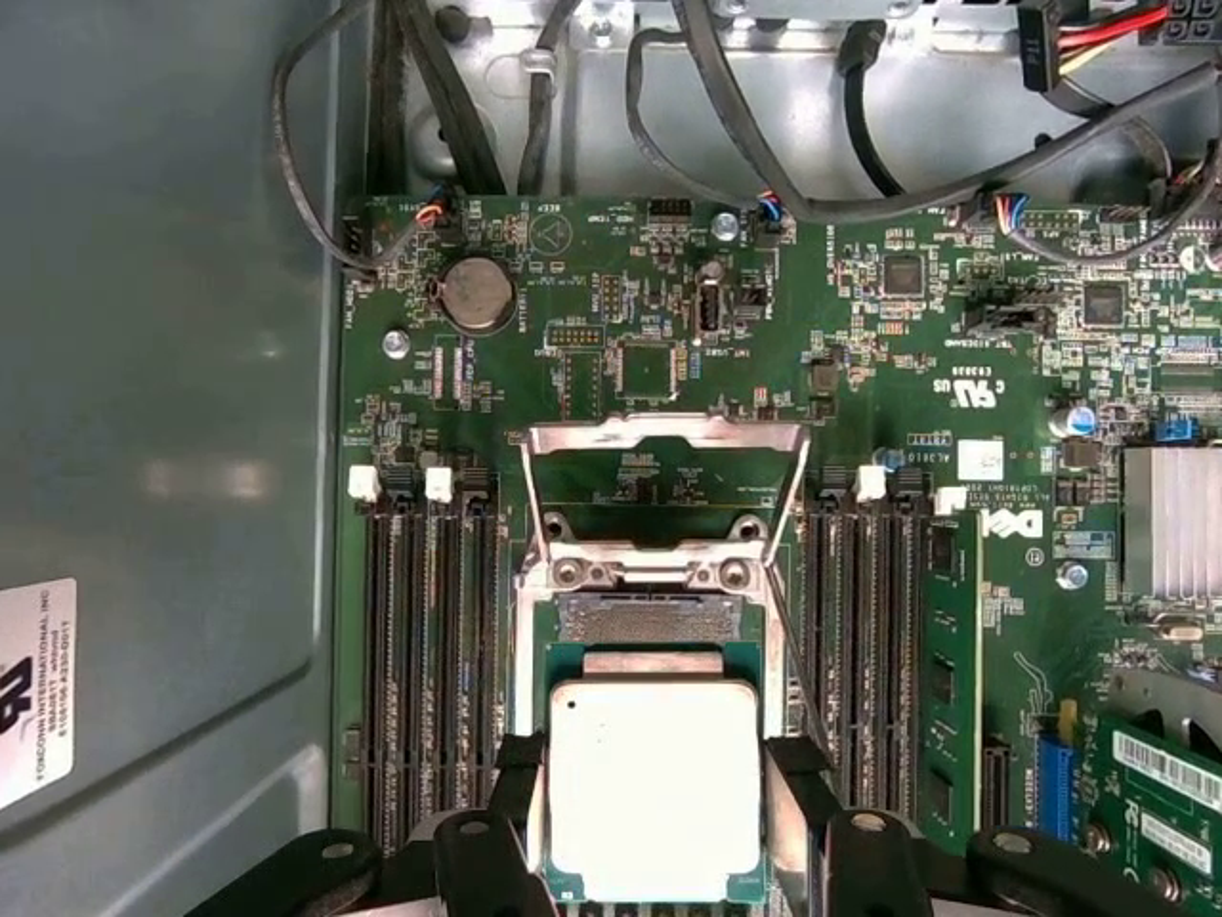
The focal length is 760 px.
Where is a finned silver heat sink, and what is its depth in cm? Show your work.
Location: (1169, 522)
Edge pixels: (1172, 447), (1172, 597)
Apparent size = 597 - 447 = 150 px
True size: about 4.1 cm
Depth = focal length * true size / apparent size = 760 * 4.1 / 150 = 20.8 cm
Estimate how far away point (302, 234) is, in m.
0.196
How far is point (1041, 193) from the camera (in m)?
0.231
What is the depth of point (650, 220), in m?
0.218
